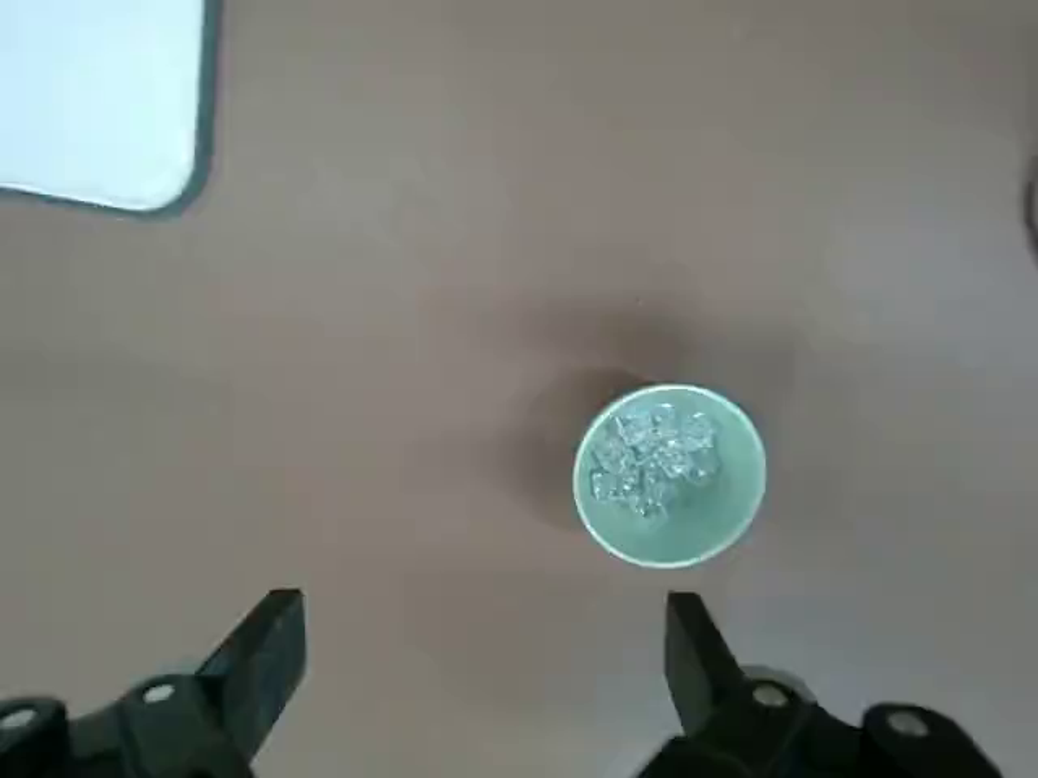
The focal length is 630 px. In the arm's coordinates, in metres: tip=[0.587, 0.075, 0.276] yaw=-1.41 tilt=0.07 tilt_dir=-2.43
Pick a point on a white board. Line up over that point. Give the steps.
White board: at (98, 98)
Where the gripper would land: (501, 395)
Error right in the image ~ -0.244 m
Error up in the image ~ 0.189 m
Image right, in the arm's axes = (cos(yaw), sin(yaw)) = (cos(-1.41), sin(-1.41)) = (0.160, -0.987)
Image up, in the arm's axes = (-sin(yaw), cos(yaw)) = (0.987, 0.160)
Move = error right * image right + error up * image up = -0.244 * (0.160, -0.987) + 0.189 * (0.987, 0.160) = (0.148, 0.271) m
Target = tip + move = (0.587, 0.075) + (0.148, 0.271) = (0.735, 0.346) m
Length of the move = sqrt(0.148**2 + 0.271**2) = 0.309 m
Lined up already (within 0.02 m)? 0.309 >= 0.02, so no
